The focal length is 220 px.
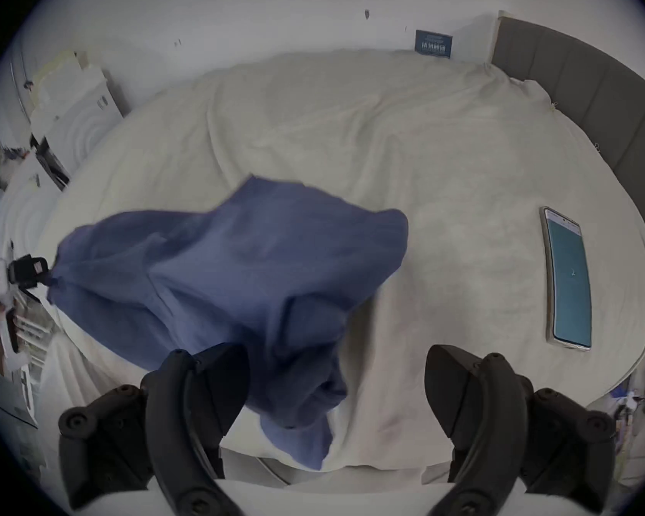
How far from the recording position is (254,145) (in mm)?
280

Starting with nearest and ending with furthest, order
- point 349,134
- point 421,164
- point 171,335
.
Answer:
point 171,335, point 421,164, point 349,134

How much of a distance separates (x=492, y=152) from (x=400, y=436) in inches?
14.03

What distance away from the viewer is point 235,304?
0.599 ft

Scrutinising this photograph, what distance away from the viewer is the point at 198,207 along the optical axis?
24.2 centimetres

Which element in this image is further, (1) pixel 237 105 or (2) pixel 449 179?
(1) pixel 237 105

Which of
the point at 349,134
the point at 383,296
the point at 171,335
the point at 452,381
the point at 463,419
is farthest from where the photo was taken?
the point at 349,134

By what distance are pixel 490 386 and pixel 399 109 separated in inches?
14.42

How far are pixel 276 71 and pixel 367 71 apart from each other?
0.922ft

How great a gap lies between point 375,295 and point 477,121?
1.161 ft

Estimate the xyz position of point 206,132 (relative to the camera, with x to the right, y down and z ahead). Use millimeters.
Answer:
(-224, -232, 332)

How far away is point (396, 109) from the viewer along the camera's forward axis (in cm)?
27.9

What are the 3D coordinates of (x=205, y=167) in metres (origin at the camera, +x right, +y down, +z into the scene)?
(-0.175, -0.131, 0.277)

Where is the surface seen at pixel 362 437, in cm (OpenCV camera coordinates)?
(2.5, 13.0, 12.1)

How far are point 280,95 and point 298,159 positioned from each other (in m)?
0.250

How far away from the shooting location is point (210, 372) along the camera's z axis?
9.1 centimetres

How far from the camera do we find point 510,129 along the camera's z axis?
241mm

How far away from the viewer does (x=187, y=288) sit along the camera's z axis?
19.8 centimetres

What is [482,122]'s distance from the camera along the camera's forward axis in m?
0.255

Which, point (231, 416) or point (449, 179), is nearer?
point (231, 416)

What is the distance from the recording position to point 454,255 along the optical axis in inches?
6.78

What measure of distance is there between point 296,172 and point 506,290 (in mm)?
255
